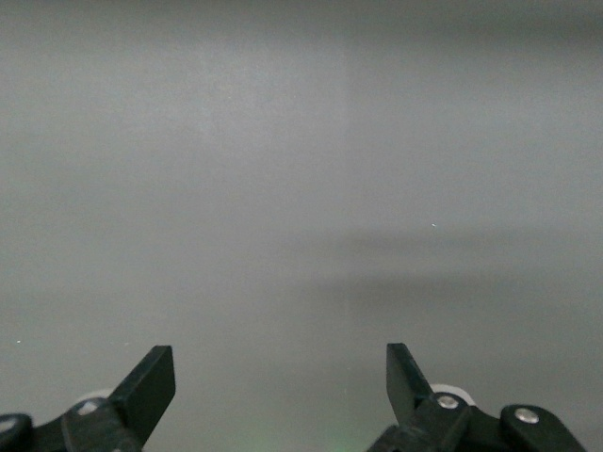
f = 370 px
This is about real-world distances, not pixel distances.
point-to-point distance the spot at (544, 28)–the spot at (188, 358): 0.750 meters.
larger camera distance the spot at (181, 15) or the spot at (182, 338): The spot at (182, 338).
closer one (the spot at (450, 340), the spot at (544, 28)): The spot at (544, 28).
